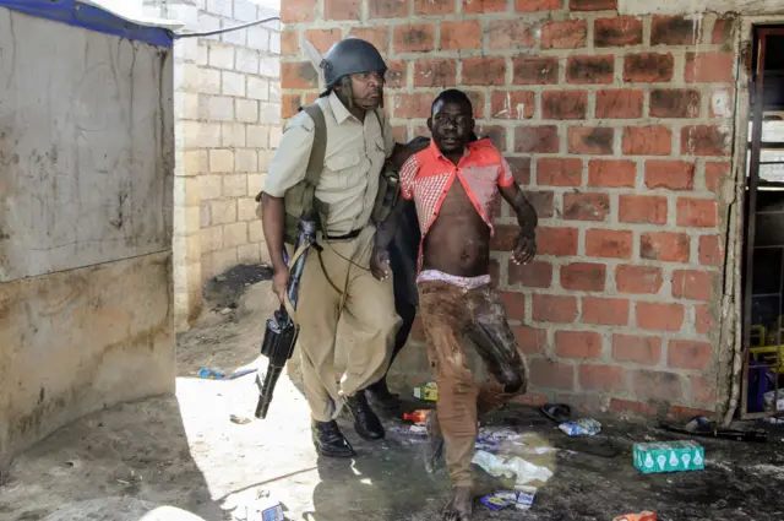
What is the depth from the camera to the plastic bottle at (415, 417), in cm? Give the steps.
Edges: (403, 416), (430, 412)
True size across the view ≈ 14.7 cm
Size in pixels = √((430 − 403)² + (416 − 412)²) = 27 px
Focal length ≈ 820 px
Depth = focal length × true size / size in pixels = 820 × 14.7 / 27 = 446.4 cm
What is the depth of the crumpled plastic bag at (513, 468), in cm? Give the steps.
Edges: (474, 455), (547, 482)
True size across the view ≈ 34.9 cm
Size in pixels = √((547 − 474)² + (482 − 455)²) = 78 px
Depth = focal length × true size / size in pixels = 820 × 34.9 / 78 = 366.9 cm
